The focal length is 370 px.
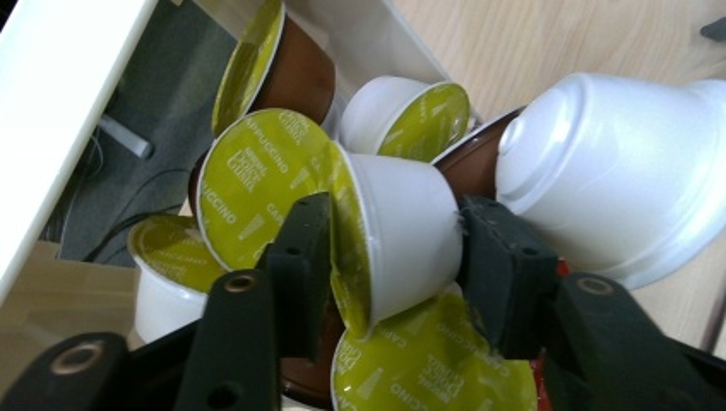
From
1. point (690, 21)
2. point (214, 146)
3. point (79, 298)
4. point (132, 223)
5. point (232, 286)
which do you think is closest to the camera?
point (232, 286)

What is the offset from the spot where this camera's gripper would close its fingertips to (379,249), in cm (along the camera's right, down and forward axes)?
(-0.6, 0.2, -3.3)

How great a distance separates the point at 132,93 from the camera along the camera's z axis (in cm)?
174.2

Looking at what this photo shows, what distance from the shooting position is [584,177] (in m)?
0.076

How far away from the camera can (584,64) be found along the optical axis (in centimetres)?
27.9

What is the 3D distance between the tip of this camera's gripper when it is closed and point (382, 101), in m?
0.047

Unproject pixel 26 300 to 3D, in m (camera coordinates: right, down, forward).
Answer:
(-0.108, 0.030, 0.119)

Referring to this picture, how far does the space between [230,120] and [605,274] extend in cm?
12.1

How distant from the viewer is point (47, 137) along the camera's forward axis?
0.075m

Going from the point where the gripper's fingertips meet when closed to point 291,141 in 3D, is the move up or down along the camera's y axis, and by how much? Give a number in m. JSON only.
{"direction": "up", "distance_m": 0.027}

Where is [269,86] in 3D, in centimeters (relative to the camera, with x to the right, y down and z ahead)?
(-2.9, -3.6, 11.3)

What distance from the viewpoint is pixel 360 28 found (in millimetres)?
129

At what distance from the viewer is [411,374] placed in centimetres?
9.8

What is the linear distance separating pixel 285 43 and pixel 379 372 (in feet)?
0.333

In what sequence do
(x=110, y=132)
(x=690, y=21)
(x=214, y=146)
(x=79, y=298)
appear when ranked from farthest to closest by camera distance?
1. (x=110, y=132)
2. (x=690, y=21)
3. (x=79, y=298)
4. (x=214, y=146)

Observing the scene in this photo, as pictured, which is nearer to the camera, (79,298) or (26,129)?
(26,129)

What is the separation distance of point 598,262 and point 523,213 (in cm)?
2.4

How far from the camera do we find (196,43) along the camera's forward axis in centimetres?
163.1

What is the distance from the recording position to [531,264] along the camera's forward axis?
68 millimetres

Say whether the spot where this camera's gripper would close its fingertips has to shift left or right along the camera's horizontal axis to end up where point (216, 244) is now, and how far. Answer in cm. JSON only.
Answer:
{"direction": "left", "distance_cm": 4.9}

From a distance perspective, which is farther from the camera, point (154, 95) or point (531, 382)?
point (154, 95)

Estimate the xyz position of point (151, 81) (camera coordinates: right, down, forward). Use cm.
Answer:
(-97.4, -57.3, 169.9)

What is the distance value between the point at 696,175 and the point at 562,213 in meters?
0.024

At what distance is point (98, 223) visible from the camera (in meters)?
1.579

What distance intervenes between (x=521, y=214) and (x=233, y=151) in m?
0.074

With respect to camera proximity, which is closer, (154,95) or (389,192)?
(389,192)
